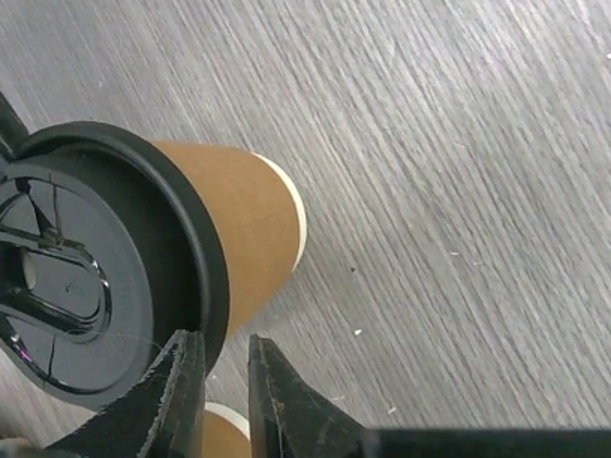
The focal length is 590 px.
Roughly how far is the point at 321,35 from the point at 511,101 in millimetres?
71

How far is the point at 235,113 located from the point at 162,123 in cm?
3.8

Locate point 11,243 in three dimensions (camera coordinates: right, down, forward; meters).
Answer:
(-0.084, 0.004, 0.159)

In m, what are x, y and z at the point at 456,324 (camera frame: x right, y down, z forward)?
(0.055, 0.035, 0.221)

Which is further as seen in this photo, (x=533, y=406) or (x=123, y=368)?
(x=533, y=406)

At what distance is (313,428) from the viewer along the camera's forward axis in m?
0.085

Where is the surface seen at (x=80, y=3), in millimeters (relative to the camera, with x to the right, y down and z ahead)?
(-102, -102, 265)

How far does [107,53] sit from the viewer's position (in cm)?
26.3

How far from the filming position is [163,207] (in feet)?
0.468

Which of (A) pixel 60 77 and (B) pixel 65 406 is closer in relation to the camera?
(A) pixel 60 77

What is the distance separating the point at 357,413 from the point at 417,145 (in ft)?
0.365

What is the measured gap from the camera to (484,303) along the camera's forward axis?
0.706 ft

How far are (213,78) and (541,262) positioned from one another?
0.468 feet

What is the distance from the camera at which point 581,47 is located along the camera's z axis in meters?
0.190

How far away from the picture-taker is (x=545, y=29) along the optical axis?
19.3cm

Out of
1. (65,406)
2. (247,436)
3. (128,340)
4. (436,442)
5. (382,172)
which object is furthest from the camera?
(65,406)

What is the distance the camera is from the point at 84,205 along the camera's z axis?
0.464 ft

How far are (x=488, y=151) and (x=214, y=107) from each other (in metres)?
0.109

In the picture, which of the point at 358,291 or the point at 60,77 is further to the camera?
the point at 60,77

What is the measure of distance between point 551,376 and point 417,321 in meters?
0.049

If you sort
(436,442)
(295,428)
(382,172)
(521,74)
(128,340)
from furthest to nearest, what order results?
(382,172), (521,74), (128,340), (295,428), (436,442)

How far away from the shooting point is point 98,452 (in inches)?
2.80

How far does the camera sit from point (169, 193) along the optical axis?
14.0 centimetres
